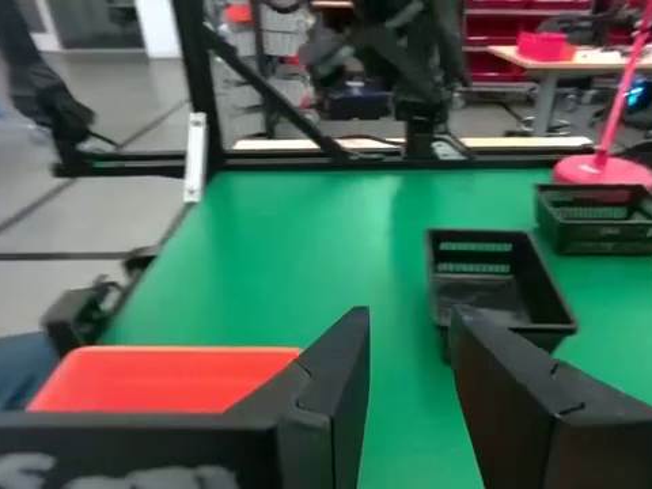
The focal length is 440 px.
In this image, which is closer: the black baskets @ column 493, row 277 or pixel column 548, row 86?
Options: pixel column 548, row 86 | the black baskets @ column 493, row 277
the black baskets @ column 493, row 277
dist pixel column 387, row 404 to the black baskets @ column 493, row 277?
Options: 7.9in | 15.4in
7.9in
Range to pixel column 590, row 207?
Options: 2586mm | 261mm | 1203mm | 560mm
560mm
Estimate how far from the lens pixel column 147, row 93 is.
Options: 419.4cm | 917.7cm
419.4cm
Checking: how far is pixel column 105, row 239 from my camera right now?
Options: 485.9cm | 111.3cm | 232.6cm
232.6cm
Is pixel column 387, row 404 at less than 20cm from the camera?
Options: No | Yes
No
